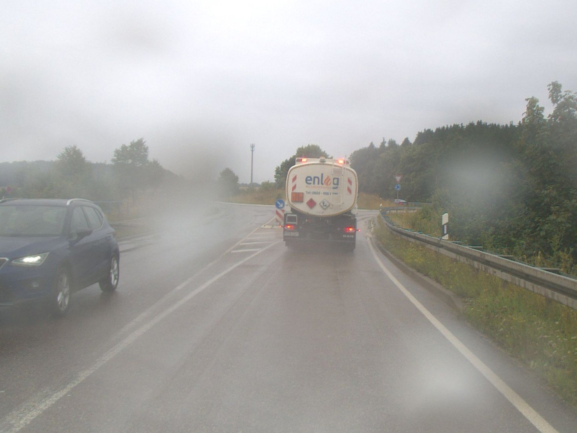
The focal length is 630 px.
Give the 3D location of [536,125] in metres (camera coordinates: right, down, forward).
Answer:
(7.07, -2.45, 17.64)

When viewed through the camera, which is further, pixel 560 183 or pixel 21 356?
pixel 560 183

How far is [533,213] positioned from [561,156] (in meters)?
1.93

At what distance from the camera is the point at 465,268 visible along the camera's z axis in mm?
12680

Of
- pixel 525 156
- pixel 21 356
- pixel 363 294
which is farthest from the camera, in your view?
pixel 363 294

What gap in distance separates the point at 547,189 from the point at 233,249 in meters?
9.70

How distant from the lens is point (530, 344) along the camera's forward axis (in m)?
6.75

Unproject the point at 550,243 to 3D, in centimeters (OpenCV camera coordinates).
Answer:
(744, 73, 1761)

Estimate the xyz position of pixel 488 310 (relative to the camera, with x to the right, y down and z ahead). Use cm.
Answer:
(272, 122, 849)

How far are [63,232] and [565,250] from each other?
13.5 m

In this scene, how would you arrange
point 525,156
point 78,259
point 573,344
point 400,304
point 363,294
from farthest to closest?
1. point 363,294
2. point 525,156
3. point 400,304
4. point 78,259
5. point 573,344

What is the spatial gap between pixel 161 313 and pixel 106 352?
230cm

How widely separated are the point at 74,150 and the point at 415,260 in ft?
223

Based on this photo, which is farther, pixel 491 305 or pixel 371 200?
pixel 371 200

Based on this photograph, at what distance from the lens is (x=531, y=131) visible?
17.7 m

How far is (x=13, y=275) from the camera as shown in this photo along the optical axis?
27.7 feet

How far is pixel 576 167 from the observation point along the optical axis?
60.2 feet

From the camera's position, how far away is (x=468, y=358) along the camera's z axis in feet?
21.5

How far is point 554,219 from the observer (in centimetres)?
1799

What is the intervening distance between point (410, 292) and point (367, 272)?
8.52 m

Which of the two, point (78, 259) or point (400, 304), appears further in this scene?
point (400, 304)

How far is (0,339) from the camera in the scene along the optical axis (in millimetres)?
8322

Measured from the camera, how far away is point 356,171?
20423 millimetres
